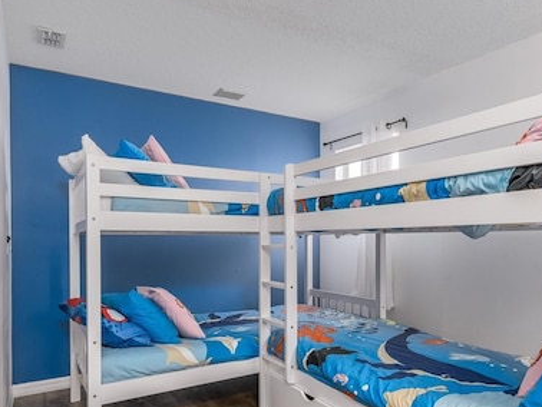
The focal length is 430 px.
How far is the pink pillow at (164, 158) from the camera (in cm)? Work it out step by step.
Edge pixels: (148, 137), (186, 189)
Physical span: about 38.2 cm
Span in the image = sqrt((186 - 148)^2 + (189 - 137)^2) = 64 px
Depth = focal length * physical span / span in the image = 430 * 38.2 / 64 = 256.7 cm
